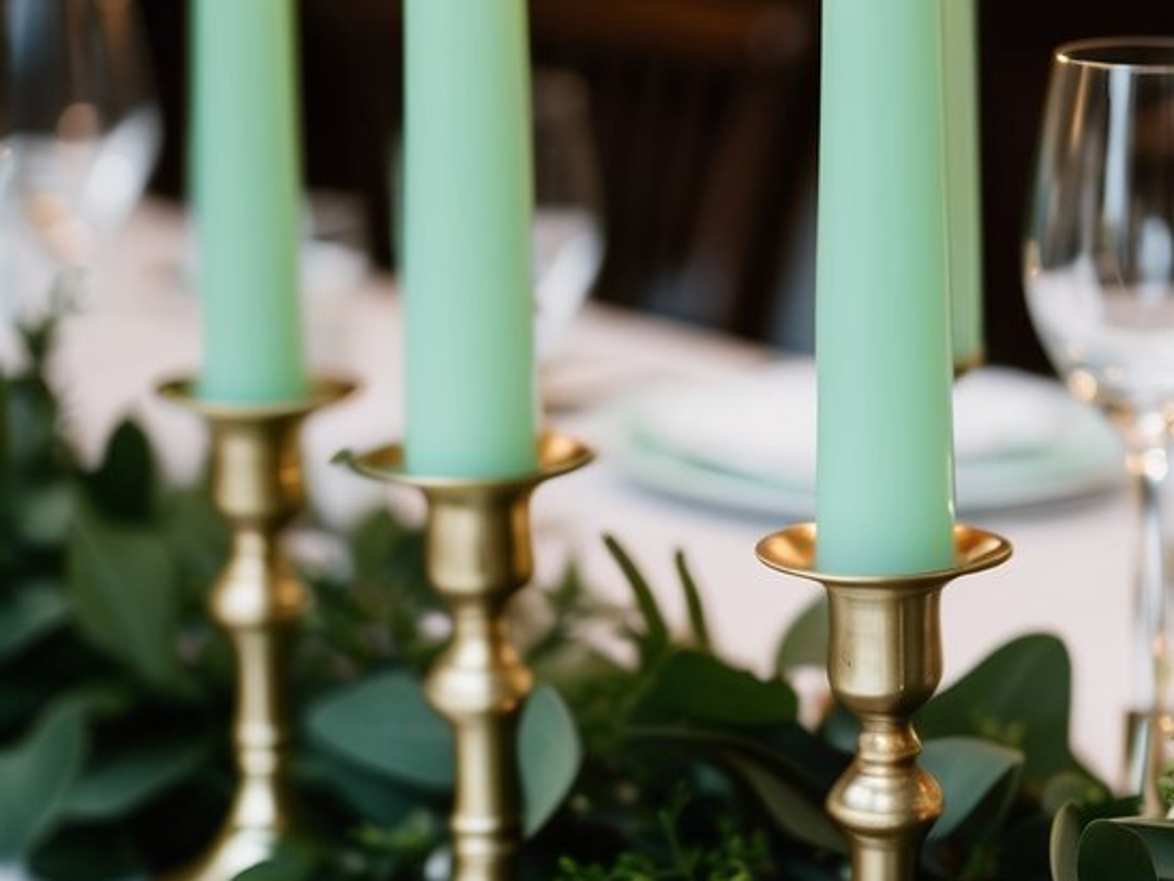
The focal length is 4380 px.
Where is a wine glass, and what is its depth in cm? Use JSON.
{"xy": [1149, 275], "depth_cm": 111.7}
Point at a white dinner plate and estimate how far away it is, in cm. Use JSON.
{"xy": [780, 442], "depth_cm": 144.4}
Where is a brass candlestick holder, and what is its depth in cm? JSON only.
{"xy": [881, 867], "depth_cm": 89.8}
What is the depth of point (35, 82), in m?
1.664
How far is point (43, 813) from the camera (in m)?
1.079
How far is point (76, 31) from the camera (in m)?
1.667
